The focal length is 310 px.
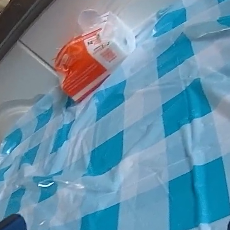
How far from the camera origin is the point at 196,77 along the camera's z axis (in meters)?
0.293

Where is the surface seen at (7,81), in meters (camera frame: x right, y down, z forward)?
(-0.209, -0.067, 0.577)

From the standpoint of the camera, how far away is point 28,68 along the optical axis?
1.809ft

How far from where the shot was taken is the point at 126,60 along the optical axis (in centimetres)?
41.7

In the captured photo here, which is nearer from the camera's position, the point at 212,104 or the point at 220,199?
the point at 220,199

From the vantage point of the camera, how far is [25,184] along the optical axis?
1.442ft

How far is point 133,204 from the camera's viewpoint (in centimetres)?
24.8

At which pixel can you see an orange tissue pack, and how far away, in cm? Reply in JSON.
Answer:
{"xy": [87, 62], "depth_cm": 43.0}

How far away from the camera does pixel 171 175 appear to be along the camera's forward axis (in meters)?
0.237

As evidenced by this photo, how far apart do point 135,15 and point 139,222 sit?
33.6 cm

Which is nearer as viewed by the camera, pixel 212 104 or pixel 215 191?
pixel 215 191

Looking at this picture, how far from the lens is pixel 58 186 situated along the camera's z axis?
13.97 inches

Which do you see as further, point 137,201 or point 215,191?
point 137,201

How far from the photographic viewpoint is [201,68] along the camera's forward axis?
0.298 meters

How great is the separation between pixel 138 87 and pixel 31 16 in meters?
0.234

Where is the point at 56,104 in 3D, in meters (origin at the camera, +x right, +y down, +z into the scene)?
(-0.106, -0.020, 0.556)

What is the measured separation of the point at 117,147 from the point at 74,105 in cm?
18.3

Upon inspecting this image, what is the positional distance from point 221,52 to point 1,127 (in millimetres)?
527
